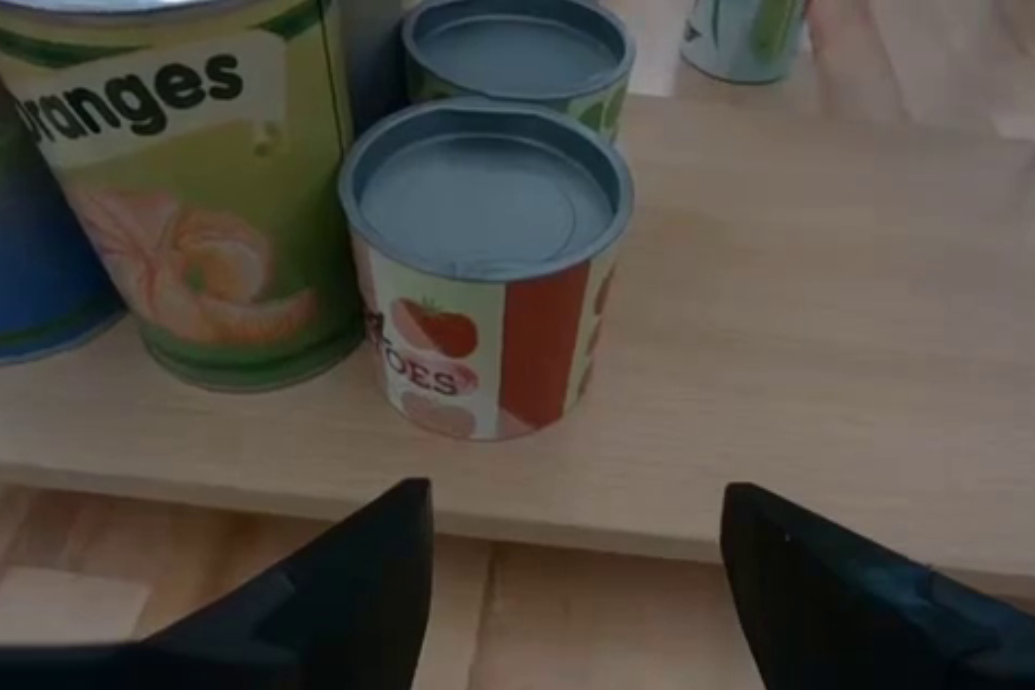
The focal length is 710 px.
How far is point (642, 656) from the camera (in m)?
0.200
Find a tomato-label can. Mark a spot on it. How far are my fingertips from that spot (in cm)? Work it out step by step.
Where the fingertips would meet: at (593, 522), depth ≈ 11.0 cm
Tomato-label can: at (486, 274), depth ≈ 14.6 cm
Forward = object depth − fingertip depth = 14.6 − 11.0 = 3.6 cm
Right of the fingertips ≈ -1.9 cm
Down from the fingertips ≈ -4.4 cm
Straight-line distance = √(forward² + right² + down²) = √(3.6² + (-1.9)² + (-4.4)²) = 6.0 cm
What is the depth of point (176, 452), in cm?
17.9
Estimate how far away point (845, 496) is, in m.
0.194
